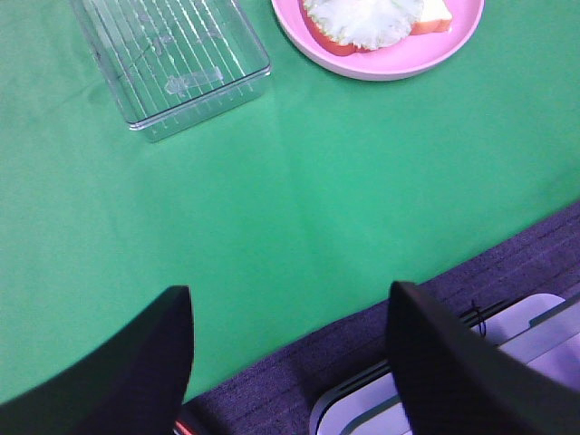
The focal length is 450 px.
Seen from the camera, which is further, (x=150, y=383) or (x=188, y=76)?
(x=188, y=76)

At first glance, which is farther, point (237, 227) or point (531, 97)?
point (531, 97)

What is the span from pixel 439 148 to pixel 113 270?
0.310m

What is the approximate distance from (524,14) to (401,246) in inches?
11.09

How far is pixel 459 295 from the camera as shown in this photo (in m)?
0.966

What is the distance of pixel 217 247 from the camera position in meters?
0.386

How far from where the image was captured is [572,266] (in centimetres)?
100.1

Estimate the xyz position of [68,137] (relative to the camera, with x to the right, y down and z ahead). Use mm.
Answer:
(-198, -55, 407)

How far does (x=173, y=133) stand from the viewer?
410 millimetres

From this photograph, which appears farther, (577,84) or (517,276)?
(517,276)

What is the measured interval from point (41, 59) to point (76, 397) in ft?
1.446

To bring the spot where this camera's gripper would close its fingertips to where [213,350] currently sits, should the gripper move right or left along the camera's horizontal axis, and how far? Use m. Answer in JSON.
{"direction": "left", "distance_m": 0.060}

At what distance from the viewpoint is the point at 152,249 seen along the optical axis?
0.383 metres

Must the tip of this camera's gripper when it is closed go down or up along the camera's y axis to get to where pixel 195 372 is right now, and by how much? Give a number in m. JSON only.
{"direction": "down", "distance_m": 0.108}

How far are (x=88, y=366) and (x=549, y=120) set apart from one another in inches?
18.48

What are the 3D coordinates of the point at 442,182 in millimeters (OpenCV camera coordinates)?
(142, -14, 412)

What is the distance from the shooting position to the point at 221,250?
386mm

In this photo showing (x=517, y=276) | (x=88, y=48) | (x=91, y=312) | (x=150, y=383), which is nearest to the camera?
(x=150, y=383)

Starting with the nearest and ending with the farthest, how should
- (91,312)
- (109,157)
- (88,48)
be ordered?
(91,312) → (109,157) → (88,48)

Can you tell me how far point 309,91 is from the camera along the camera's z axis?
0.431 metres

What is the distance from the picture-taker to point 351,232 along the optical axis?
0.396 metres

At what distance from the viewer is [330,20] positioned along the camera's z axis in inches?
16.64

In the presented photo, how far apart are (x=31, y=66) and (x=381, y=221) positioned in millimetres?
356

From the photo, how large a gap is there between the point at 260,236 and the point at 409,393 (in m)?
0.290

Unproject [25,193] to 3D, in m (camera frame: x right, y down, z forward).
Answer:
(-0.228, -0.004, 0.392)

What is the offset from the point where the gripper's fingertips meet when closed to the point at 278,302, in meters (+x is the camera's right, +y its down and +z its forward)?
(-0.008, 0.056, 0.256)

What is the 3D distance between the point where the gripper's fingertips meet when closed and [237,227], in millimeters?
275
